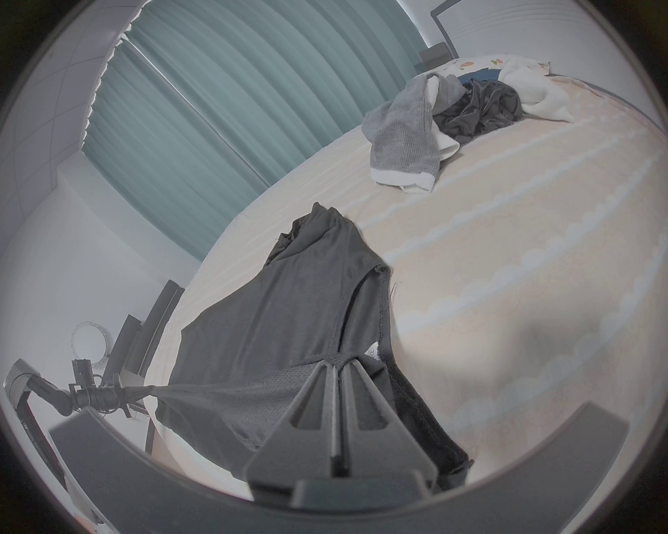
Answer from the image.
Find the distance between the spot at pixel column 216, row 309 and the camera. Report lengths in mm.
=> 373 millimeters
What's the camera's distance to the spot at pixel column 350, row 283? Report lengths in mm.
=> 184 millimeters
Pick the farther one: the spot at pixel column 210, row 126 or the spot at pixel column 251, row 356.
=> the spot at pixel column 210, row 126
